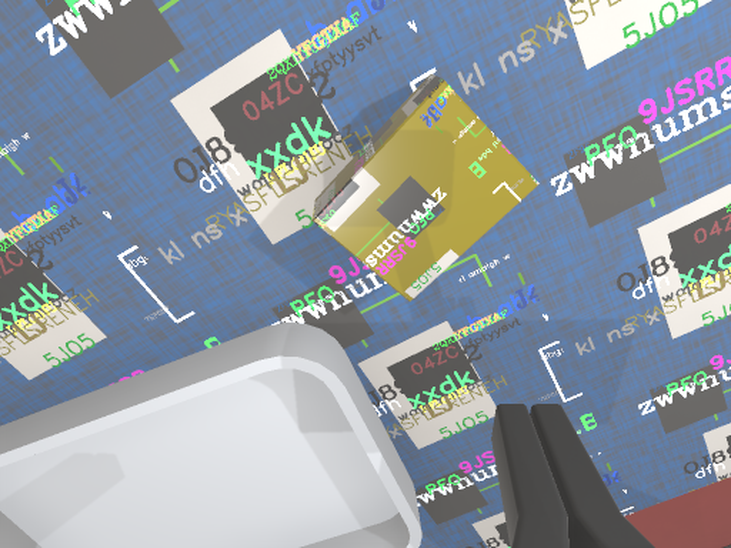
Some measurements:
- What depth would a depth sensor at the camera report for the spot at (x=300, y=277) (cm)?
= 24.5
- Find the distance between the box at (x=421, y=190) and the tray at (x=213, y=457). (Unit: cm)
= 21.1
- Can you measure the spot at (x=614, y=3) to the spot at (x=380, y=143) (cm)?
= 11.2
